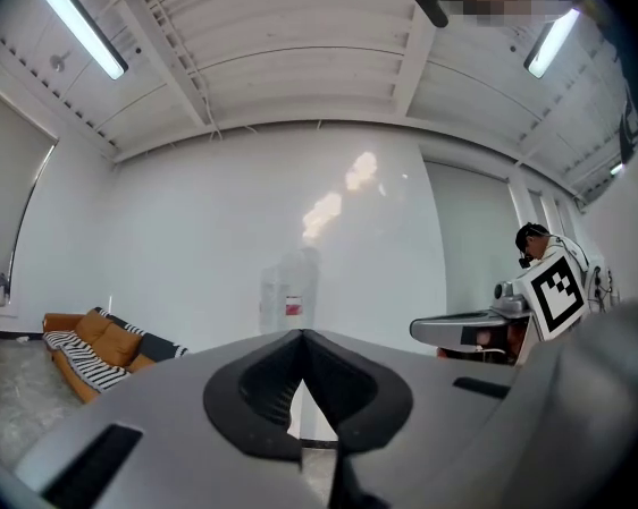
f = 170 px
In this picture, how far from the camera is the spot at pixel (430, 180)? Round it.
roughly 155 cm
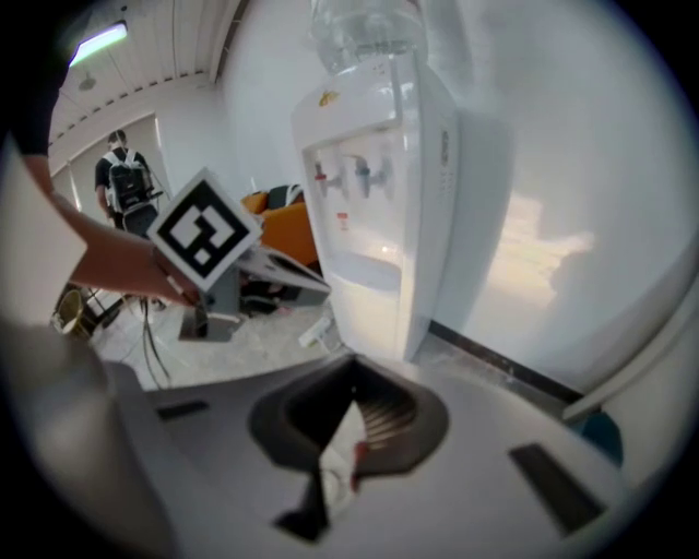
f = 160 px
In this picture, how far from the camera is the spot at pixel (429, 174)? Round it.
roughly 22 cm
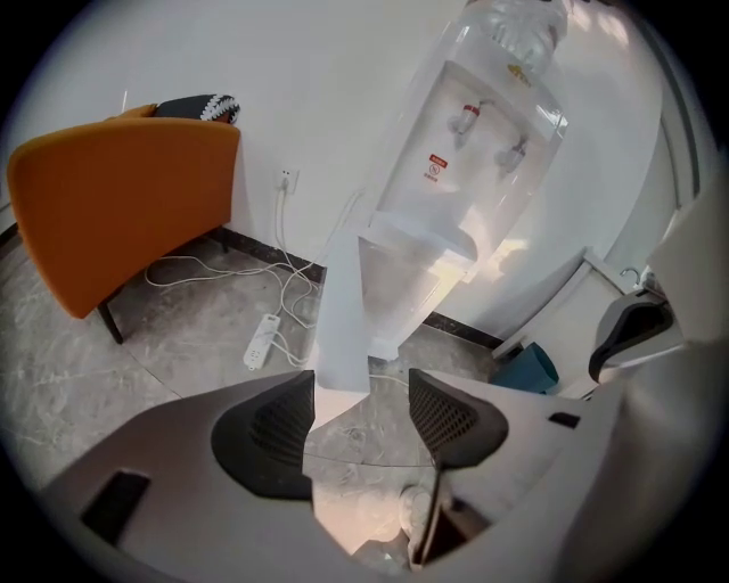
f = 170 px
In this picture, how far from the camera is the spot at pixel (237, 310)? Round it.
roughly 52 cm
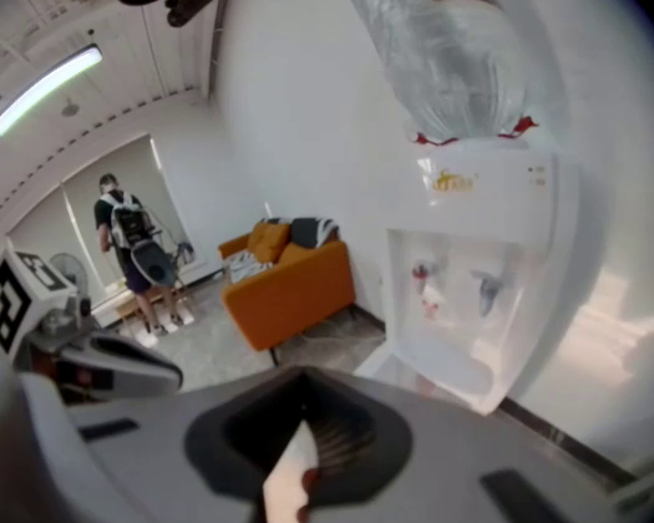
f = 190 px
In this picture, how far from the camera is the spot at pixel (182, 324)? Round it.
roughly 167 cm
